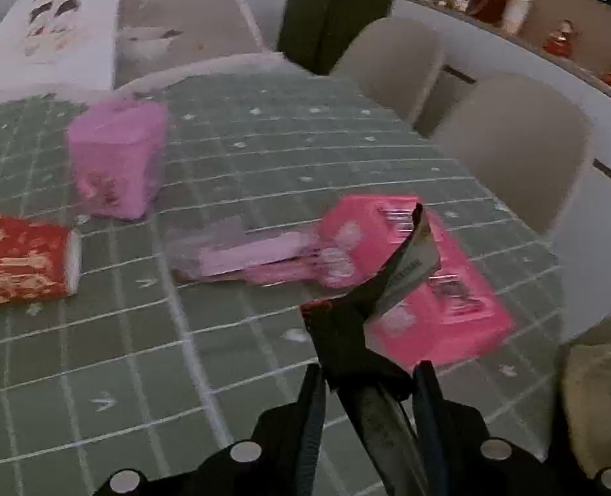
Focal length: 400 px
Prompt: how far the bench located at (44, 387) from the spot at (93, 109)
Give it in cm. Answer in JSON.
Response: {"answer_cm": 22.9}

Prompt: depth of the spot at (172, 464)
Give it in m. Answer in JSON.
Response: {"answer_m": 0.198}

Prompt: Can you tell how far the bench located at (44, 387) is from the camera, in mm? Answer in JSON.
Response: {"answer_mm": 213}

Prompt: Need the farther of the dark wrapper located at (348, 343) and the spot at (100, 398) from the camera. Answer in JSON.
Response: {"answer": "spot at (100, 398)"}

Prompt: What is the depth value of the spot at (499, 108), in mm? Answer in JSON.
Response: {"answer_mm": 885}

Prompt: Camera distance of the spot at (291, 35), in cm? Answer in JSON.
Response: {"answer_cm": 190.9}

